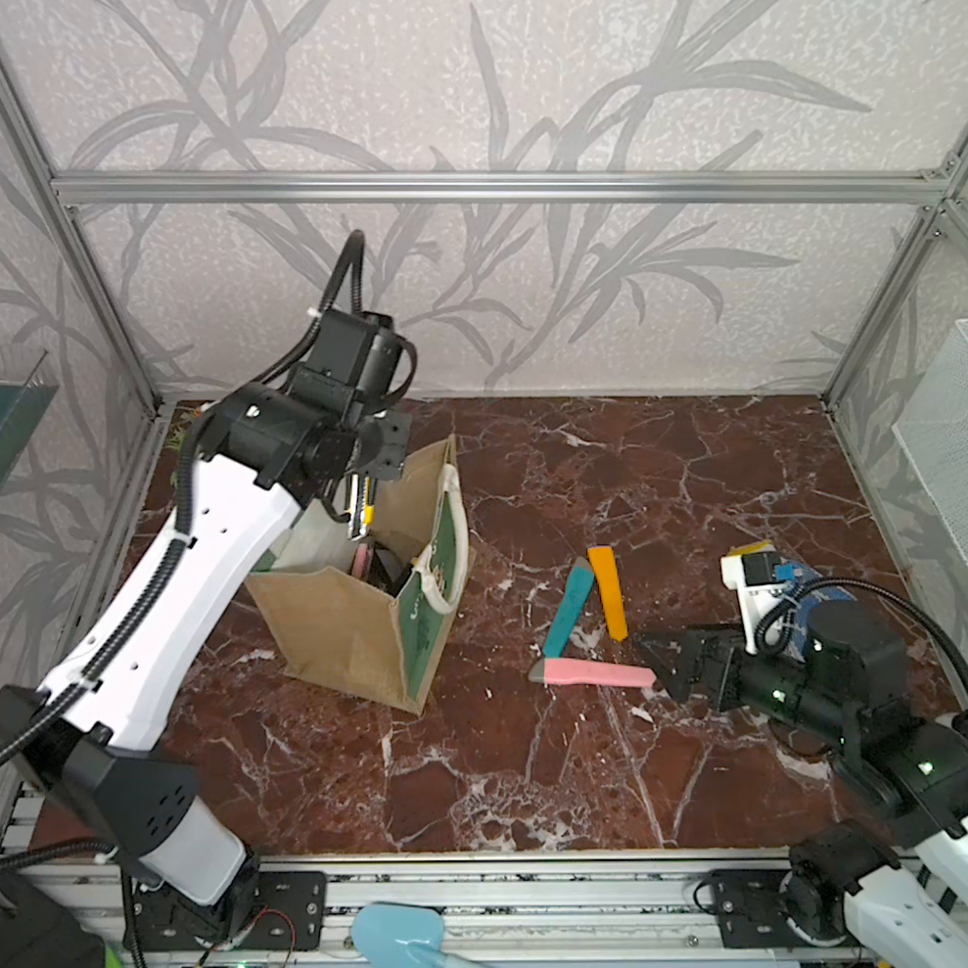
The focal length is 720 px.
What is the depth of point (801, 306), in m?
1.147
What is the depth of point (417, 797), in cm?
82.6
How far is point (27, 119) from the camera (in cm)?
88.5
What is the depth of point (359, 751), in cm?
86.3
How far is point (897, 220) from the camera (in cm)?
102.7
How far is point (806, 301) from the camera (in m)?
1.136
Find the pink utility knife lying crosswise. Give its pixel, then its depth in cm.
(546, 668), 90.7 cm
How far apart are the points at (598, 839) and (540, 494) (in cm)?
48.1
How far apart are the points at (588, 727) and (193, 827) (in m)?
0.485
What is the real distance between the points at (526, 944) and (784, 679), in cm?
39.1
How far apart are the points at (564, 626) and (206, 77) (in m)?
0.823
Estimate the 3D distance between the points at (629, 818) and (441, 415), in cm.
66.5
